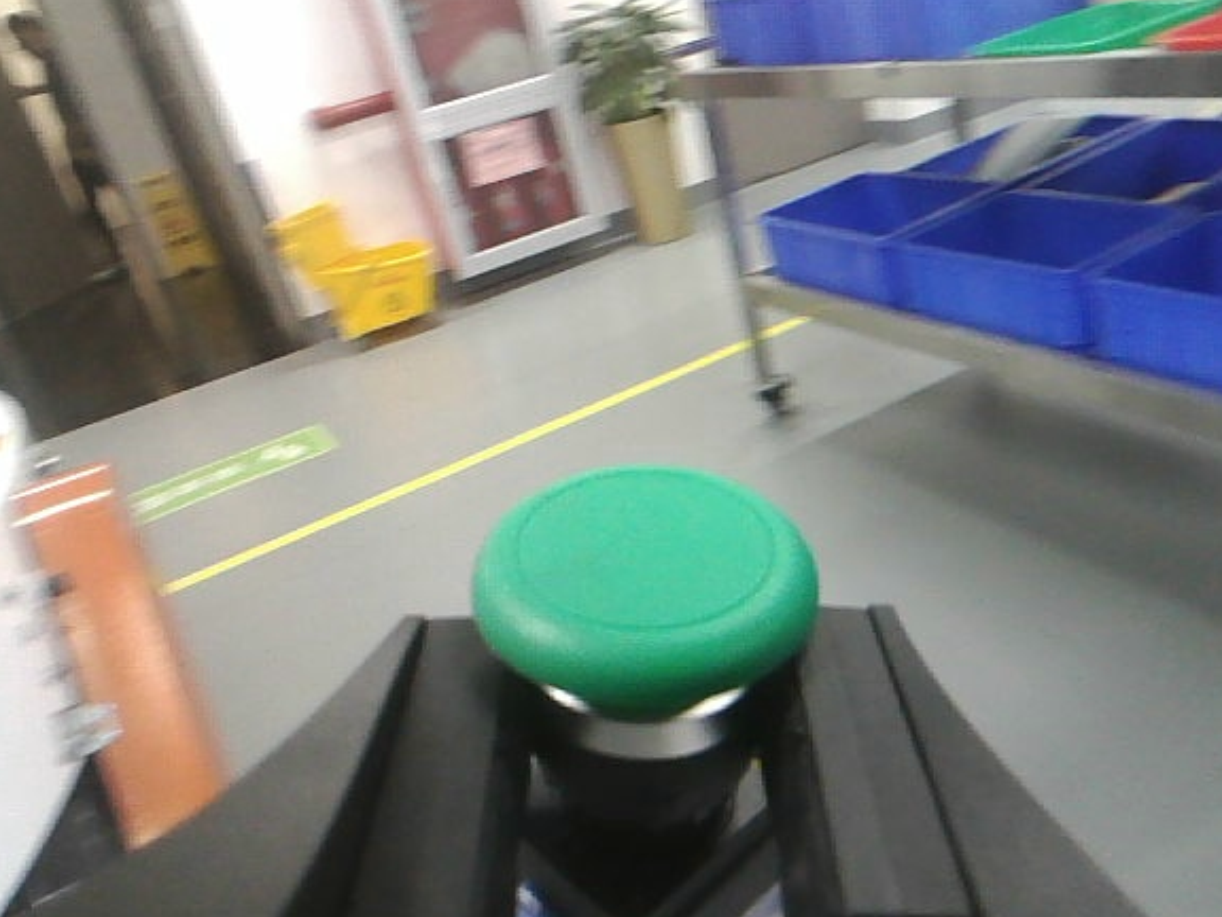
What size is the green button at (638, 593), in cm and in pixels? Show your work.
Real size ~ 3.3 cm
Edge pixels: (474, 593), (815, 593)
Apparent size = 815 - 474 = 341 px
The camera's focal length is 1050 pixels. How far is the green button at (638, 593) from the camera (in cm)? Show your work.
Distance = focal length * real size / apparent size = 1050 * 3.3 / 341 = 10.2 cm
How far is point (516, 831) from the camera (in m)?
0.09
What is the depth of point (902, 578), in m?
1.98
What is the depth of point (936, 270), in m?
2.00
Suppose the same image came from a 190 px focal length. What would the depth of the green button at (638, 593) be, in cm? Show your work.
Distance = focal length * real size / apparent size = 190 * 3.3 / 341 = 1.8 cm
